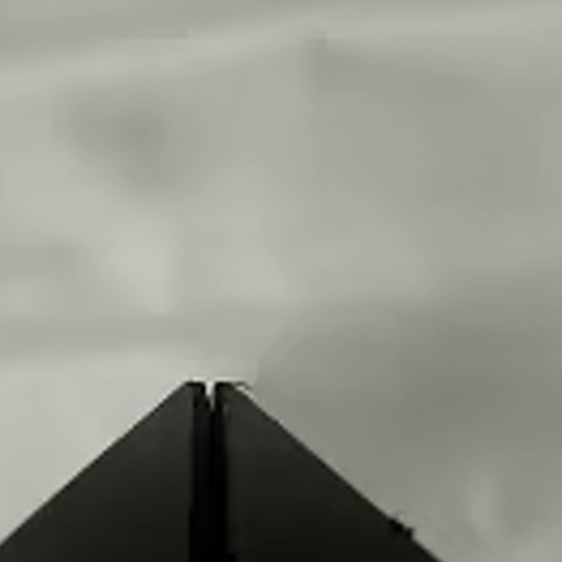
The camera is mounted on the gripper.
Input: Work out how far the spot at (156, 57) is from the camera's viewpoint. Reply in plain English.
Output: The scene depth at the spot at (156, 57) is 0.248 m.
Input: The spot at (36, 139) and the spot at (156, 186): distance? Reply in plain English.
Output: The 3D distance between the spot at (36, 139) and the spot at (156, 186) comes to 0.036 m.
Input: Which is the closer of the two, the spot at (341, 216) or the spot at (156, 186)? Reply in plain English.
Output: In the comparison between the spot at (341, 216) and the spot at (156, 186), the closer to the camera is the spot at (156, 186).
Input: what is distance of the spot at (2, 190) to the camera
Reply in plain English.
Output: From the lens, the spot at (2, 190) is about 0.225 m away.
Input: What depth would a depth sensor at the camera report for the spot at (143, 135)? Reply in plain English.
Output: Along the camera's viewing axis, the spot at (143, 135) is 0.249 m out.
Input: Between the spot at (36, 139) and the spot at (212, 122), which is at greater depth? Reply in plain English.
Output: Out of the spot at (36, 139) and the spot at (212, 122), the one further from the camera is the spot at (212, 122).
